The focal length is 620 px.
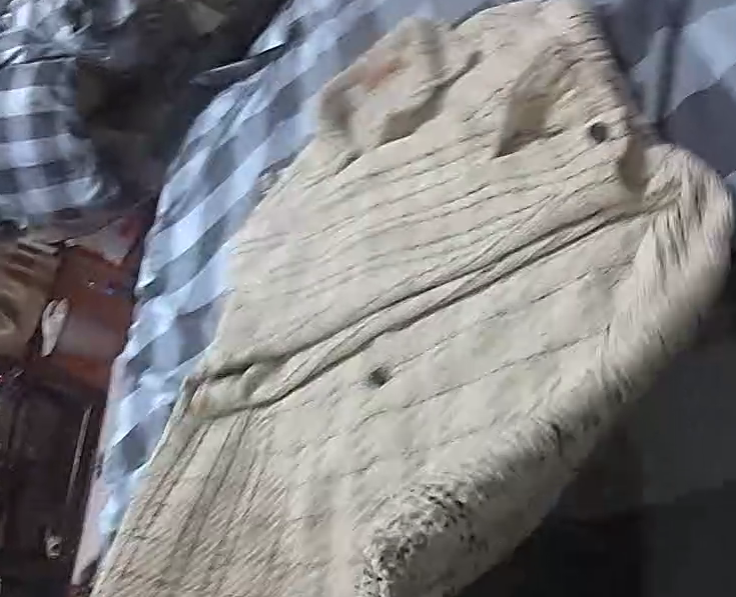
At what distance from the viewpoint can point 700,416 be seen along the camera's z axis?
0.871 ft

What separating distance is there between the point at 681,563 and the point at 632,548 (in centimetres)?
2.8

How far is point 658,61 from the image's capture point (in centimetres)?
37.2

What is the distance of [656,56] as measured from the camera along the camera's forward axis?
1.234 ft

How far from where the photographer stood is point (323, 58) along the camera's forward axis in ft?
2.51

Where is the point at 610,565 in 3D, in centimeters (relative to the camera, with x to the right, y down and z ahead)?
(12.1, 12.7, 26.6)

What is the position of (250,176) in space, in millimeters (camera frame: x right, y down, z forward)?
(-146, -159, 765)

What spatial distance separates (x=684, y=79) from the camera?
34.7 cm

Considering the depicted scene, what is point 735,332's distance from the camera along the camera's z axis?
268mm

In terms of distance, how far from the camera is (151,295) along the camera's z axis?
33.99 inches

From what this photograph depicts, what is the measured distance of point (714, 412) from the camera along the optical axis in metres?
0.26

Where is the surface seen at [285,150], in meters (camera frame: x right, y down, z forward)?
(-0.096, -0.181, 0.723)

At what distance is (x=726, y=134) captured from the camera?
1.010 feet
